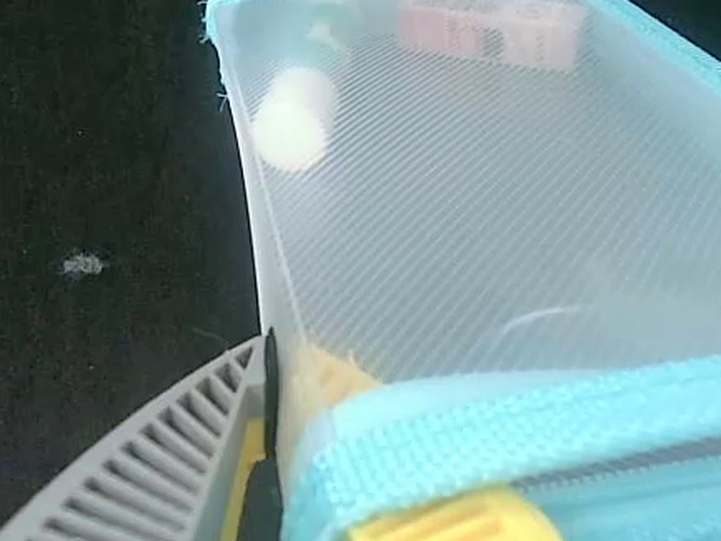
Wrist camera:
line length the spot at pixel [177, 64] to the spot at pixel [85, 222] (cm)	6.6
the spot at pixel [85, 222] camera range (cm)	27.2
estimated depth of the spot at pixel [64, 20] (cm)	26.8
